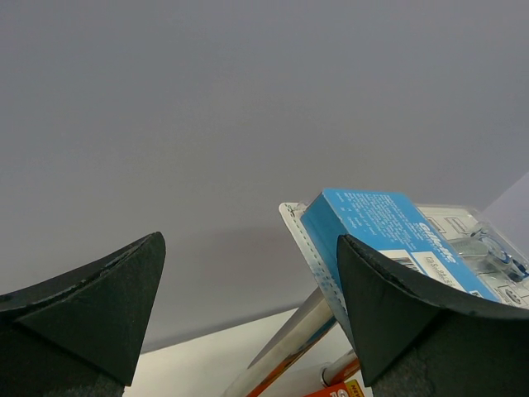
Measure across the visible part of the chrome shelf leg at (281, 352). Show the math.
Real size ≈ 2.3 cm
Opposite edges: (269, 341), (293, 363)
Size in the image = √((293 − 269)² + (363 − 341)²) = 33 px
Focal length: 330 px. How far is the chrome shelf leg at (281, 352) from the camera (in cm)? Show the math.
Depth = focal length × real size ÷ size in the image = 330 × 2.3 ÷ 33 = 23.0 cm
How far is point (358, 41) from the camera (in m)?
0.229
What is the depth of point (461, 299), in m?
0.076
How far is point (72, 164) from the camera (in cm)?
20.6
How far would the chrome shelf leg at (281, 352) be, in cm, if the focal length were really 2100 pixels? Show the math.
Depth = focal length × real size ÷ size in the image = 2100 × 2.3 ÷ 33 = 146.4 cm
